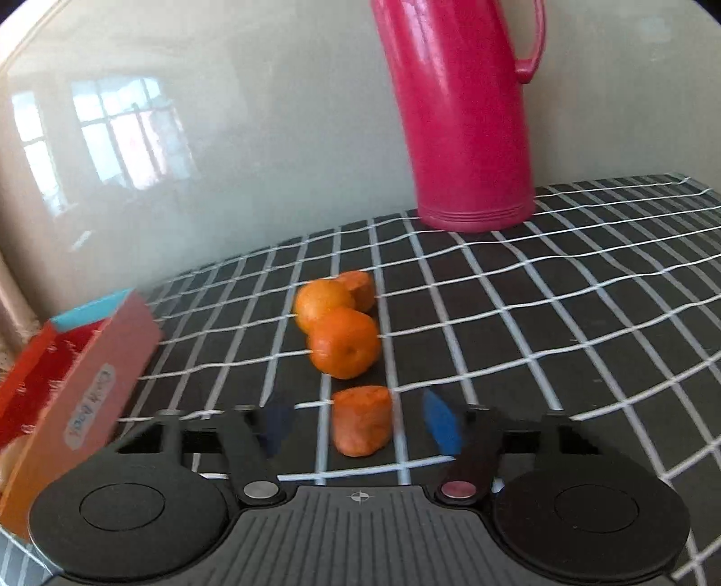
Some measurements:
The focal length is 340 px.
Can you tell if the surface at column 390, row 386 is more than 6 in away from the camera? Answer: yes
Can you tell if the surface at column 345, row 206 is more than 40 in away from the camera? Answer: no
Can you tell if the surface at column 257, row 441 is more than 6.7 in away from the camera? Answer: no
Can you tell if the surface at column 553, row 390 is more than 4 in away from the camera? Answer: yes
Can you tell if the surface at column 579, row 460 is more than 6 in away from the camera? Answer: no
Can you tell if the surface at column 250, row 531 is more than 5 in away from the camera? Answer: no
